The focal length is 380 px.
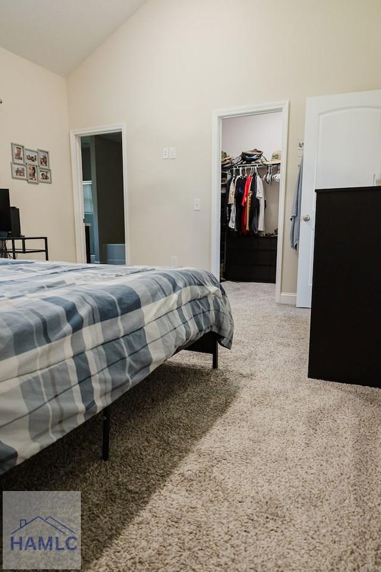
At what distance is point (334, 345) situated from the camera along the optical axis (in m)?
1.86

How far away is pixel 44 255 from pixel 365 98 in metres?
3.61

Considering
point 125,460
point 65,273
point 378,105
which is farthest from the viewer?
point 378,105

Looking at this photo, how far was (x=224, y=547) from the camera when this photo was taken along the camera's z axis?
0.89 meters

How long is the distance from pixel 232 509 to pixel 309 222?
2.93 metres

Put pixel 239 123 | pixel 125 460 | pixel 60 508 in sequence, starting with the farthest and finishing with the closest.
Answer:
pixel 239 123, pixel 125 460, pixel 60 508

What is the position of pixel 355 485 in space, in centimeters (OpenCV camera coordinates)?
(48, 58, 112)

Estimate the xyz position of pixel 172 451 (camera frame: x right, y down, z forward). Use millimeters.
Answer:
(-59, 557, 1283)

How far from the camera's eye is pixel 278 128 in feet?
18.9

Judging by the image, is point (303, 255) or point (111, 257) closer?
point (303, 255)

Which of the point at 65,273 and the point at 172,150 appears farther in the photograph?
the point at 172,150

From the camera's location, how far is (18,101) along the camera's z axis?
401cm

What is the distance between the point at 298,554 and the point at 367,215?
139 cm

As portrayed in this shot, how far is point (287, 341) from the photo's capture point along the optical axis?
2553mm

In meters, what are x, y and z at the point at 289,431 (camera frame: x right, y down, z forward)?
(0.37, 0.54, 1.42)

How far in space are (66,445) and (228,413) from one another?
63 centimetres

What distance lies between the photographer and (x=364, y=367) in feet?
5.98

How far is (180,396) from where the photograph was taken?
1.70m

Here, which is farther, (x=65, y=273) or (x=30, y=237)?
(x=30, y=237)

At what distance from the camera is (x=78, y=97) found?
4547mm

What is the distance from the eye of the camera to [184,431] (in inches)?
55.6

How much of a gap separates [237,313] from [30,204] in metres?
2.65

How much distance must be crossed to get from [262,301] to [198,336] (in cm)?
246
